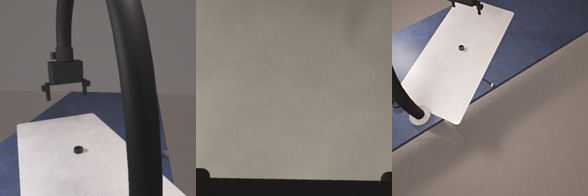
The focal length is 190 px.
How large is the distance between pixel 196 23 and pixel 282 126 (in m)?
0.188

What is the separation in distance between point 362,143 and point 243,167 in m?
0.172

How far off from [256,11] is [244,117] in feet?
0.490

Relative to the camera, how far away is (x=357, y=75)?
26.6 centimetres

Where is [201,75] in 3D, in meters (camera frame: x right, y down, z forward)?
(-0.129, -0.032, 0.269)

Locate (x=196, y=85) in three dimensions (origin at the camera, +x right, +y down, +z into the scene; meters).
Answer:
(-0.136, -0.017, 0.269)

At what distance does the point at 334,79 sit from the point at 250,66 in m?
0.120

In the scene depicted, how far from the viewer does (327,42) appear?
0.873ft

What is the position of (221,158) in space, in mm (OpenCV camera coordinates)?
(-102, 86, 269)

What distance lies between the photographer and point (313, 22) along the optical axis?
0.266m

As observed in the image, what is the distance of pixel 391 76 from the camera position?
0.265 meters

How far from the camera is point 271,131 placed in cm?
26.8

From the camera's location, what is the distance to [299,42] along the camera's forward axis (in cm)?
26.7

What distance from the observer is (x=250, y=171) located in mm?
269

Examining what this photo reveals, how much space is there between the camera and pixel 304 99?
0.267 metres

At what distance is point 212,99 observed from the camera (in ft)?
0.882
